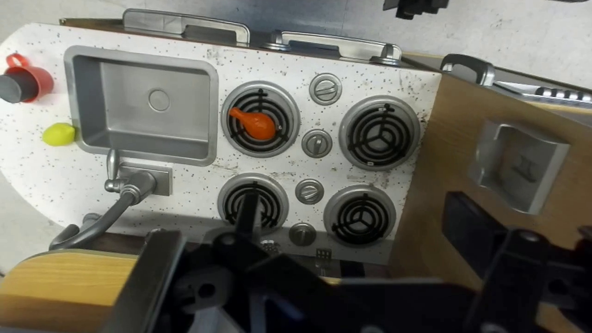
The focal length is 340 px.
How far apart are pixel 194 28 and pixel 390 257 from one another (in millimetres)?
576

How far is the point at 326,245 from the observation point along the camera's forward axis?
2.214 ft

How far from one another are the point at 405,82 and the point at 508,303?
50.8 cm

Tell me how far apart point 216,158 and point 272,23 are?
602mm

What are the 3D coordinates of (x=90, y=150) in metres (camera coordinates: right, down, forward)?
(-0.362, -0.031, 0.600)

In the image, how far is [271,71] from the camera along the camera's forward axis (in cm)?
54.3

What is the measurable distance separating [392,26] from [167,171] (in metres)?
0.799

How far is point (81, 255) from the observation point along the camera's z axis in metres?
0.423

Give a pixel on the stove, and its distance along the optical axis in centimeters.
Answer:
[319,111], 56.4 centimeters

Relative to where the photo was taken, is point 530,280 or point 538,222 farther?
point 538,222

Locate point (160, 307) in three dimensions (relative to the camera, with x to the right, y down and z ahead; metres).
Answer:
(-0.033, 0.034, 0.083)

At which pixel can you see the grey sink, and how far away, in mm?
[133,99], 639 mm

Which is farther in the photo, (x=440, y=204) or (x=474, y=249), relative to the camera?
(x=440, y=204)

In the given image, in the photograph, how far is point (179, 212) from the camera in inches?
25.72

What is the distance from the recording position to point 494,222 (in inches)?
5.11

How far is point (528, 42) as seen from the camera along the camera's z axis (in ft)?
3.416

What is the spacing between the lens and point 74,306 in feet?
1.289

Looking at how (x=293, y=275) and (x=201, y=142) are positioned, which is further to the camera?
(x=201, y=142)

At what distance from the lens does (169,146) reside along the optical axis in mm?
637
